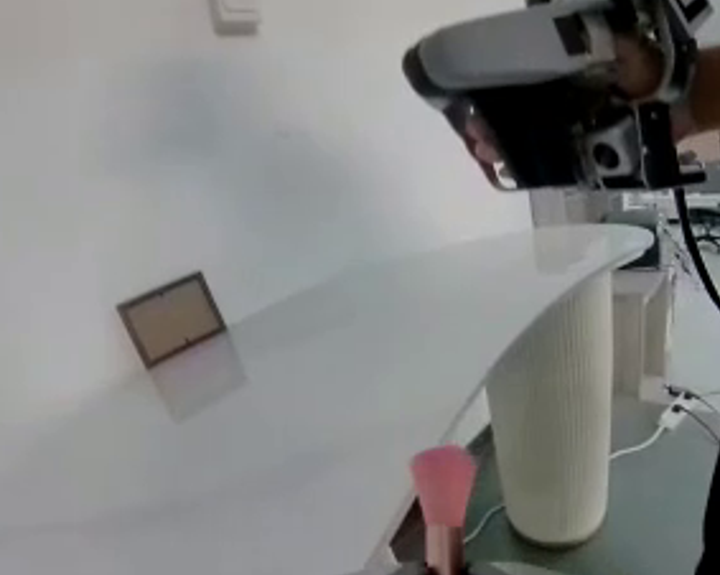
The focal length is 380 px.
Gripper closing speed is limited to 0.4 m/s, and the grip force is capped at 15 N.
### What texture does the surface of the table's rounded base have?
Vertical ribs

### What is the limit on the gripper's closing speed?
The gripper's closing speed is limited to 0.4 m/s.

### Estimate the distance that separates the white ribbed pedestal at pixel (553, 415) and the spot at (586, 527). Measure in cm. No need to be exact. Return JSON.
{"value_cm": 33}

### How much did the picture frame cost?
The photo doesn't show what the frame cost, so I can't tell.

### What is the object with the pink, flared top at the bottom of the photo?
A brush

